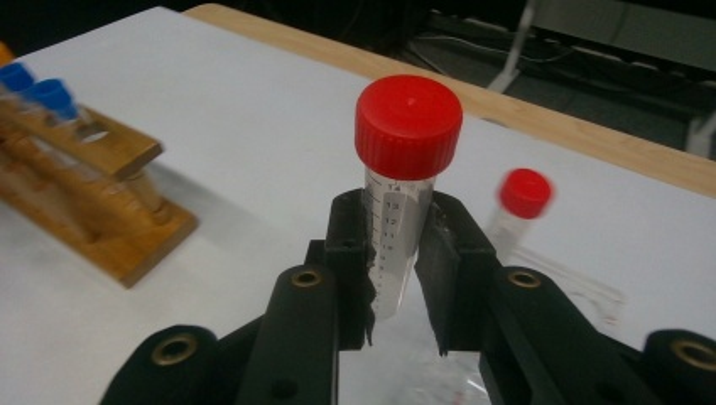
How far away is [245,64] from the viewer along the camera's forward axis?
1.524 feet

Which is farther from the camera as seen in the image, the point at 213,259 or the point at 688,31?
the point at 688,31

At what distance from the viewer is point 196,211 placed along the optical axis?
303mm

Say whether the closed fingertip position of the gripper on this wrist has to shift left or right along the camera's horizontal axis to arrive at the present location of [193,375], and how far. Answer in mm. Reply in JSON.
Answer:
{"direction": "left", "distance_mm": 32}

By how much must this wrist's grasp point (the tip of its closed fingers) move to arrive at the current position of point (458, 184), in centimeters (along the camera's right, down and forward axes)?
(8.2, -2.2, 21.8)

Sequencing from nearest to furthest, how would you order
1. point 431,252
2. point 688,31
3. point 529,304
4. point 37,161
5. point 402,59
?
1. point 529,304
2. point 431,252
3. point 37,161
4. point 688,31
5. point 402,59

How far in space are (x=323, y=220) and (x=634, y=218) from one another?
262 millimetres

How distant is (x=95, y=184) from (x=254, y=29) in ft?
1.262

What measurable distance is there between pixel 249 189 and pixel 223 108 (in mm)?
131

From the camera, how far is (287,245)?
283mm

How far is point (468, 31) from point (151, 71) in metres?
1.852

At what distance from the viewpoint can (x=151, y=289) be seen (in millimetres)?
255

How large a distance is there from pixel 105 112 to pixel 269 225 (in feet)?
0.820

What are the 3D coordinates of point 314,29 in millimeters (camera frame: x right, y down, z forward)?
(-182, -742, 1573)

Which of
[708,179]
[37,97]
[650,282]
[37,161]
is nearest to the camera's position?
[37,97]

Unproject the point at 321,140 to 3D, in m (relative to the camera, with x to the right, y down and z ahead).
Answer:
(-0.036, -0.061, 0.367)

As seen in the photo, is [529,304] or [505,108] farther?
[505,108]

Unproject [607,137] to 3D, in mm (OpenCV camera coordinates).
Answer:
(284, -73, 415)

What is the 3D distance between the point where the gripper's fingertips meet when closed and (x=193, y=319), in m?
0.187

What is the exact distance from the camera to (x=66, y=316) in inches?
9.45

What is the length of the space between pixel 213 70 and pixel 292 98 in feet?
0.401

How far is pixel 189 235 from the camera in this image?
286 mm

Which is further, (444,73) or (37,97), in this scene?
(444,73)

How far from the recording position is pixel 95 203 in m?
0.285

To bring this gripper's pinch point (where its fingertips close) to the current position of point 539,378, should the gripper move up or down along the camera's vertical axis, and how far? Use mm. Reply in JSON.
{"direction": "down", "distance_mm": 18}

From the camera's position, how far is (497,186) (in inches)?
13.03

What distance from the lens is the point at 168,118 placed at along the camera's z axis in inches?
15.22
